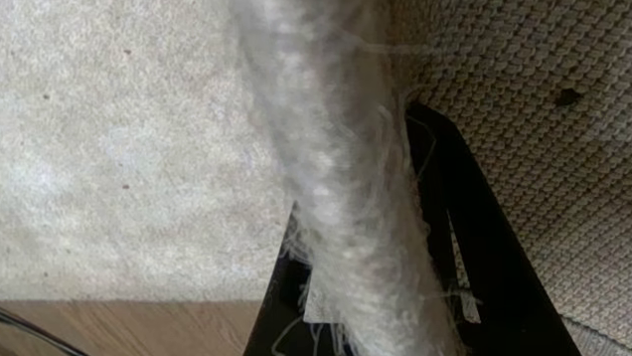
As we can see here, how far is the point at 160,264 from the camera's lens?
52.5 centimetres

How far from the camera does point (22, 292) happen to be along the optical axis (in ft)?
2.266

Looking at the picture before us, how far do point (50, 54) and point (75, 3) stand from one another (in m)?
0.053

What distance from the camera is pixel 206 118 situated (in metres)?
0.383

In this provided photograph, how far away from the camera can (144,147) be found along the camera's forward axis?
1.395ft

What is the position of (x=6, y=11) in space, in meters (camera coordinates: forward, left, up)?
(0.386, 0.182, 0.098)

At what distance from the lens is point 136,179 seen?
45.6cm

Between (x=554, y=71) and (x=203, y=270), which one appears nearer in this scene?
(x=554, y=71)

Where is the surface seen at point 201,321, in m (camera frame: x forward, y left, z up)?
(0.572, 0.098, -0.124)

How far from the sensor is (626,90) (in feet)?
0.657

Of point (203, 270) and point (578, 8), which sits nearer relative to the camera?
point (578, 8)

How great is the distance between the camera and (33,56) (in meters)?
0.405

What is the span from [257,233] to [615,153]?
0.888ft

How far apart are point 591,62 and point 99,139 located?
33.5 cm

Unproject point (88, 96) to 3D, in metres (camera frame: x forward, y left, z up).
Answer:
(0.412, 0.142, 0.051)

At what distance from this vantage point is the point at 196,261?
1.636 ft

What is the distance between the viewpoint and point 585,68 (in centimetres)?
19.8

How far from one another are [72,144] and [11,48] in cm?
7.8

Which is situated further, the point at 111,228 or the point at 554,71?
the point at 111,228

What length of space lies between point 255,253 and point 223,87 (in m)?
0.143

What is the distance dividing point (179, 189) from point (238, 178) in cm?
5.5
